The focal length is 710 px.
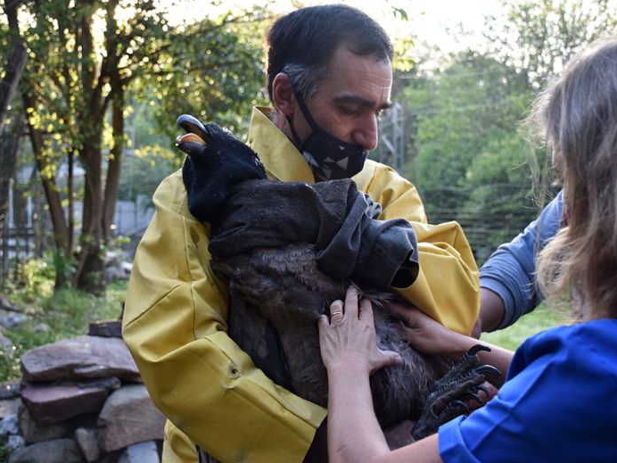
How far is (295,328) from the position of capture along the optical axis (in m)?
2.06

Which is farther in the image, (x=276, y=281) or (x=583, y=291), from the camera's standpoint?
(x=276, y=281)

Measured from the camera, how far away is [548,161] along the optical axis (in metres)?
1.98

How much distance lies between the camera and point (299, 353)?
2034mm

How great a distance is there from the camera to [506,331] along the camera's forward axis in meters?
10.3

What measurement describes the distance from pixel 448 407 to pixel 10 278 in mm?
12463

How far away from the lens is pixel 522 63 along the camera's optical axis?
15.8 metres

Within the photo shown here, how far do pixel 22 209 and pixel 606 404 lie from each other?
16482mm

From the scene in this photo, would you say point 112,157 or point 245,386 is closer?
point 245,386

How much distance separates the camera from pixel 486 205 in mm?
16698

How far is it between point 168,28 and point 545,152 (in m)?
8.49

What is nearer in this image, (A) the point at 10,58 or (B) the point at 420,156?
(A) the point at 10,58

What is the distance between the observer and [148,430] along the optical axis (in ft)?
18.2

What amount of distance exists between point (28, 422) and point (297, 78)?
4.41m

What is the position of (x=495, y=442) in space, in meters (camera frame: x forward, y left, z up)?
(1.32, -0.35, -0.39)

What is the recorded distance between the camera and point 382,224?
205 cm

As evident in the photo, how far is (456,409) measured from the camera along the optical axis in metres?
1.89

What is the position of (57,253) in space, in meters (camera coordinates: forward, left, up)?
(11.64, 4.09, -0.36)

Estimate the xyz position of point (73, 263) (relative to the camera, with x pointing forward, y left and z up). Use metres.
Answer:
(11.65, 3.83, -0.52)

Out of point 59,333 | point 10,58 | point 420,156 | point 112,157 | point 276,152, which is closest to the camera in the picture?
point 276,152

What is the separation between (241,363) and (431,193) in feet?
59.7

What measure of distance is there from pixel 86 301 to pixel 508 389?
34.3 ft

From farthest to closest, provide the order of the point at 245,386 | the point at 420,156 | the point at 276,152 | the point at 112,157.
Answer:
the point at 420,156 → the point at 112,157 → the point at 276,152 → the point at 245,386
